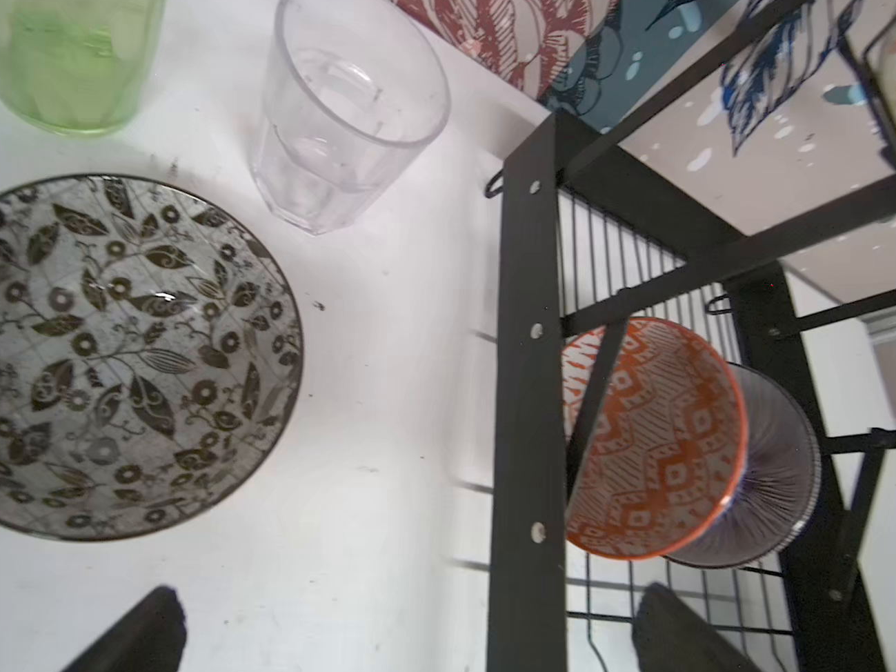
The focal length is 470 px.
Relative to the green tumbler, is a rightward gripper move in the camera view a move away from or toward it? away from
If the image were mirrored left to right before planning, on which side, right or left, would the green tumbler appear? right
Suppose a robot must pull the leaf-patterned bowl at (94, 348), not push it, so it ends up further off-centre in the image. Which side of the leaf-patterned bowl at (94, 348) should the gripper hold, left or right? left
